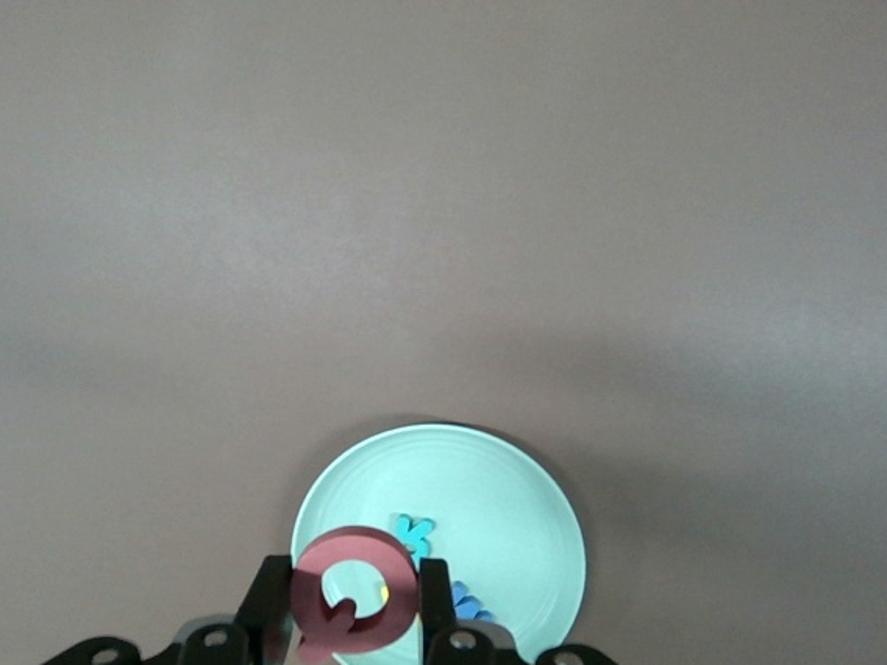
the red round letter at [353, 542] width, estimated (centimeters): 3.2
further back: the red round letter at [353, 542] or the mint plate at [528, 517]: mint plate
